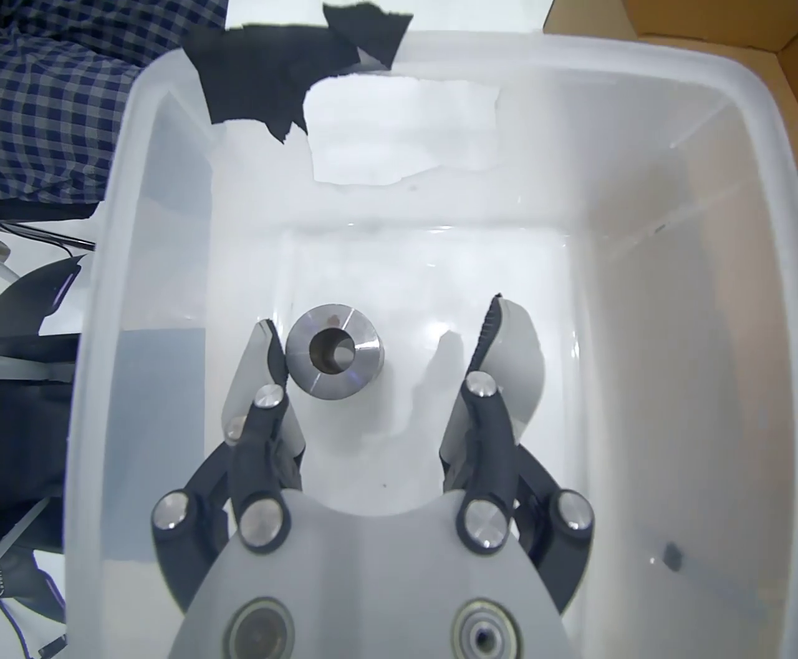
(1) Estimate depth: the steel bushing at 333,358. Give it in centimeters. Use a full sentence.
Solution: The steel bushing at 333,358 is at a depth of 12.3 centimeters.
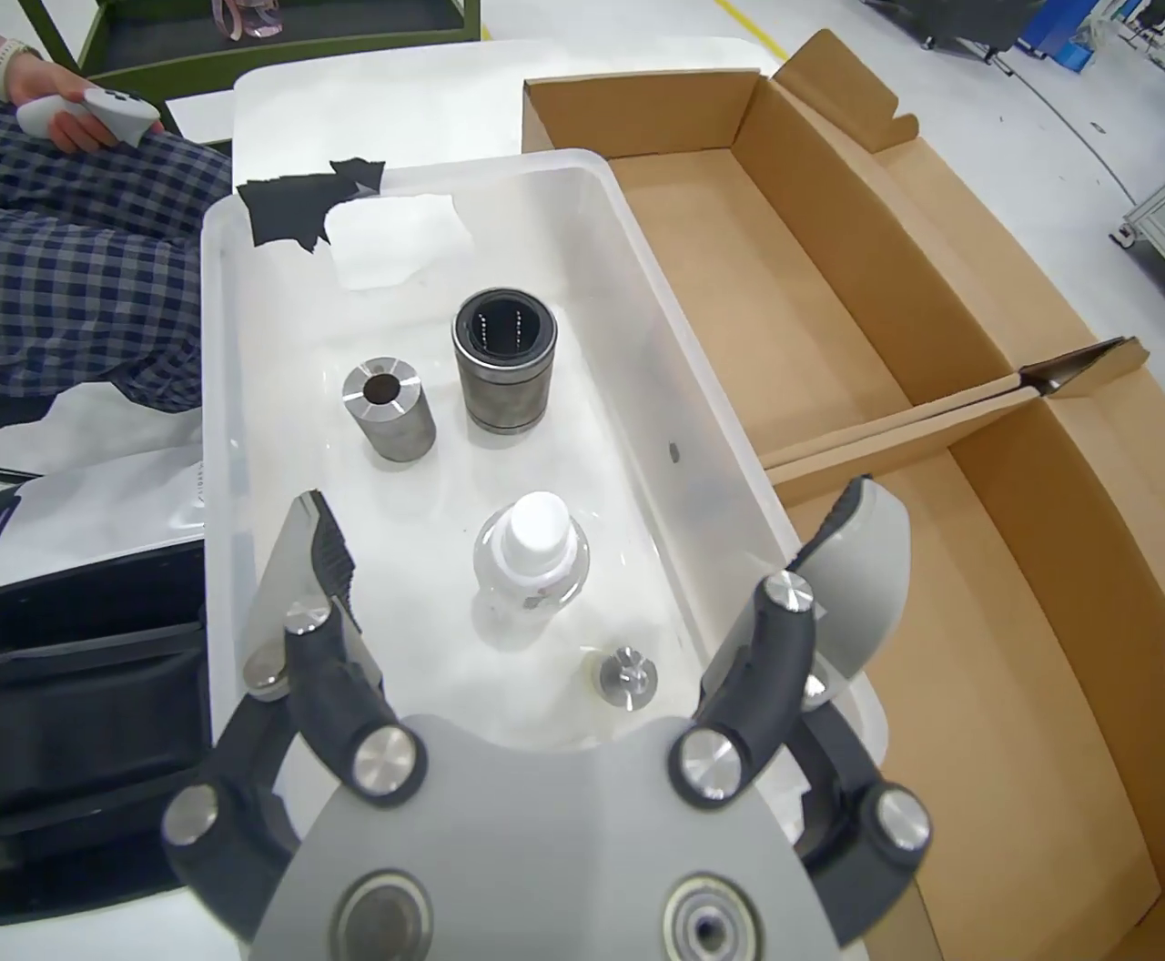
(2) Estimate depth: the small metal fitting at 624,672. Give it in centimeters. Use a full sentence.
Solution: The small metal fitting at 624,672 is at a depth of 21.9 centimeters.
